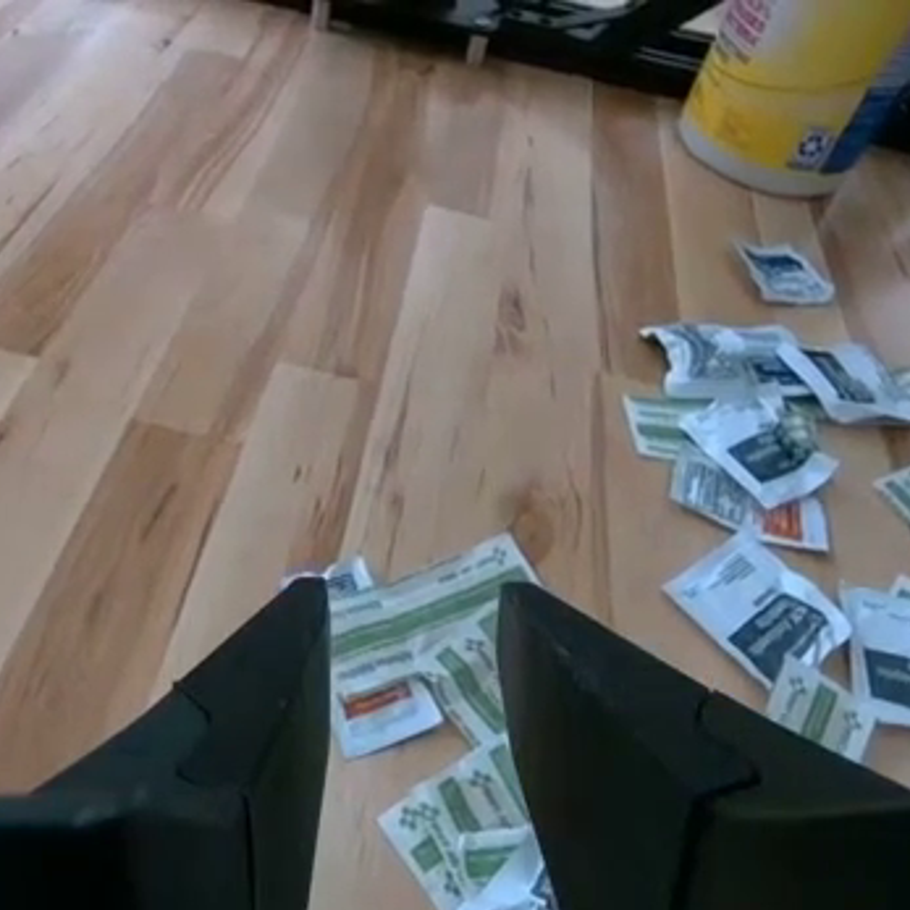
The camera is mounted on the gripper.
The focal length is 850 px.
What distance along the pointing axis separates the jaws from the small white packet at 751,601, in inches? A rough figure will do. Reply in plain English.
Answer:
Along the tool axis, the small white packet at 751,601 sits beyond the tool tip by 7 in.
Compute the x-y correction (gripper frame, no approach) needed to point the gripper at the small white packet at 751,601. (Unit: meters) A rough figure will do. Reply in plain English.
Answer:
The alignment correction needed for the small white packet at 751,601 in the tool frame is 0.13 m right and 0.09 m down.
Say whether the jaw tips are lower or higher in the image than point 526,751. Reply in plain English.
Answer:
In the image, the jaw tips appear higher than point 526,751.
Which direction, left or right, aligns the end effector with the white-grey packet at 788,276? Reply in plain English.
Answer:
To reach the white-grey packet at 788,276, the hand has to go right.
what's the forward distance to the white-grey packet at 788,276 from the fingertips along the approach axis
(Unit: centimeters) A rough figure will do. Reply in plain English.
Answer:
The along-axis distance from the fingertips to the white-grey packet at 788,276 works out to 35 cm.
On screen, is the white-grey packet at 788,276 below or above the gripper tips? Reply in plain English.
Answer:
The white-grey packet at 788,276 appears above the gripper tips in the picture.
